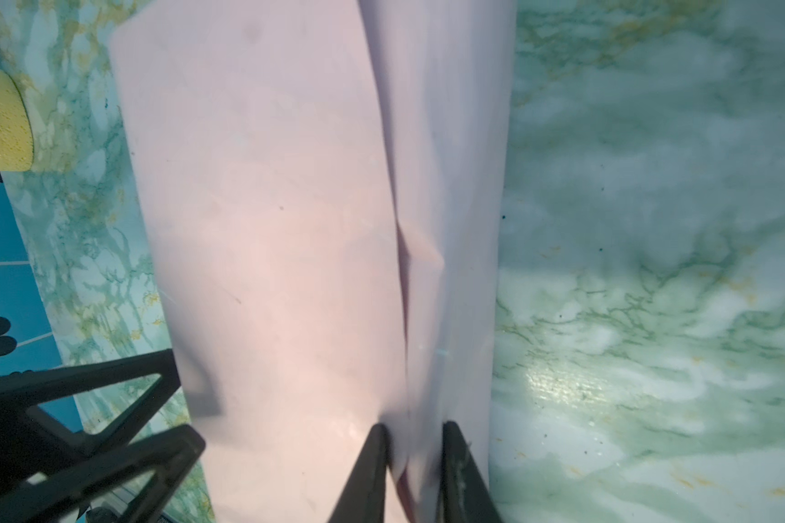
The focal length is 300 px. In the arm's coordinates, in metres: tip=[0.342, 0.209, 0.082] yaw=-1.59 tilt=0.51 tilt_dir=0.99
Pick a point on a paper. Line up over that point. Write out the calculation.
Paper: at (281, 213)
Where the gripper would land: (408, 438)
Offset right in the image ~ -0.038 m
Offset up in the image ~ 0.064 m
Image right, in the arm's axes = (cos(yaw), sin(yaw)) = (cos(-1.59), sin(-1.59)) = (-0.019, -1.000)
Image up, in the arm's axes = (-sin(yaw), cos(yaw)) = (1.000, -0.019)
Move = offset right * image right + offset up * image up = -0.038 * (-0.019, -1.000) + 0.064 * (1.000, -0.019) = (0.065, 0.037) m
Goal = tip + move = (0.342, 0.209) + (0.065, 0.037) = (0.407, 0.246) m
Distance to move = sqrt(0.065**2 + 0.037**2) = 0.075 m
Lined up to begin with (within 0.02 m)? 0.075 >= 0.02, so no
